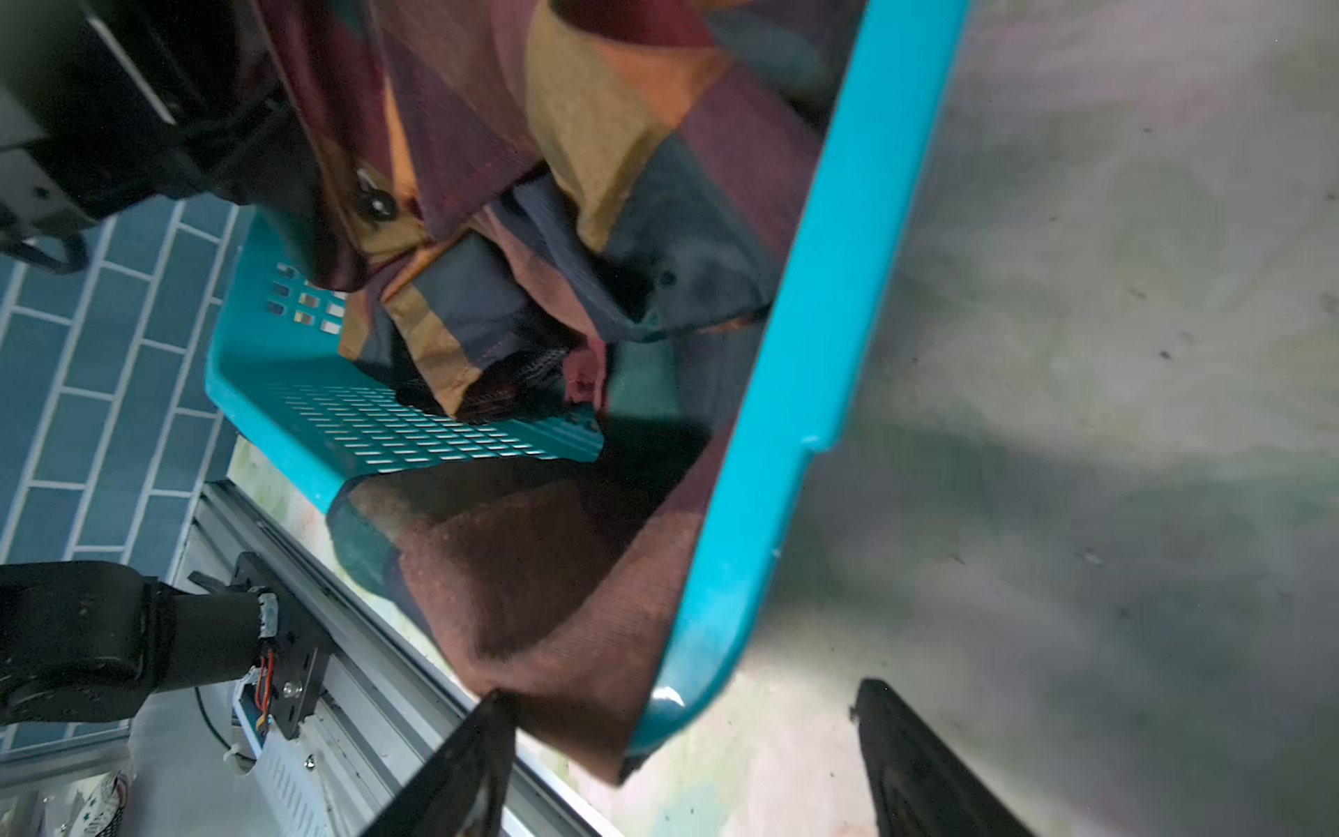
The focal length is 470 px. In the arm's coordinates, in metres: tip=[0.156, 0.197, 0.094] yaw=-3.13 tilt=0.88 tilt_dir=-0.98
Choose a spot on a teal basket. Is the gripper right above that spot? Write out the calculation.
Teal basket: pixel (328, 423)
Spot straight below the gripper: (679, 703)
Offset right in the image ≈ -0.171 m
Offset up in the image ≈ 0.077 m
Image right, in the arm's axes = (cos(yaw), sin(yaw)) = (cos(-3.13), sin(-3.13)) = (-1.000, -0.012)
Image up, in the arm's axes = (-sin(yaw), cos(yaw)) = (0.012, -1.000)
Move = offset right × image right + offset up × image up = -0.171 × (-1.000, -0.012) + 0.077 × (0.012, -1.000) = (0.172, -0.075) m
New position = tip + move = (0.156, 0.197) + (0.172, -0.075) = (0.328, 0.122) m
Length of the move = √(0.172² + (-0.075)²) = 0.188 m
Lined up (within 0.02 m)? 0.188 ≥ 0.02, so no
